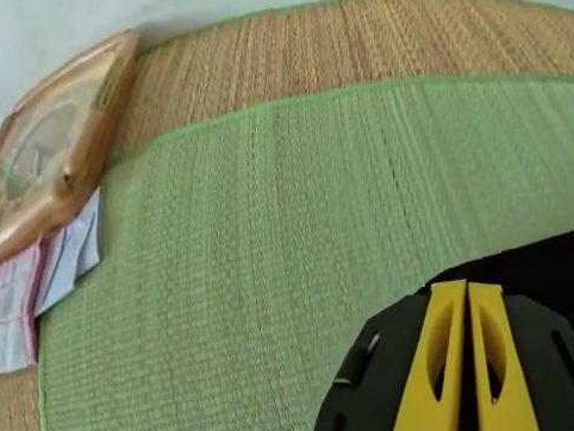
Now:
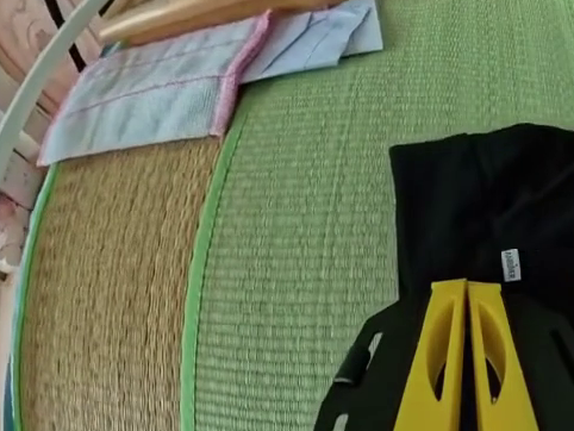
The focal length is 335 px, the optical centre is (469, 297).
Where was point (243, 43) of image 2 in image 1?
[29, 277]
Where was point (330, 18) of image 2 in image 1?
[74, 233]
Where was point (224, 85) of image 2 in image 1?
[25, 323]
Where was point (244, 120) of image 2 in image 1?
[44, 350]
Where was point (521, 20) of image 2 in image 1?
[200, 172]
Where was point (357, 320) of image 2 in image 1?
out of view
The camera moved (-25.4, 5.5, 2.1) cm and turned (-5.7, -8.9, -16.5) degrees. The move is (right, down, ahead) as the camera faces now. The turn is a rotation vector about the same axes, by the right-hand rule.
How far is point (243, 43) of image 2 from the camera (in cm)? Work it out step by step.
Same point in image 1: (29, 277)
Lens distortion: too large to triangulate
Estimated depth ≈ 22.3 cm
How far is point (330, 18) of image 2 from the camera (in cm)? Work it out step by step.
Same point in image 1: (74, 233)
Lens distortion: too large to triangulate
Estimated depth ≈ 25.3 cm
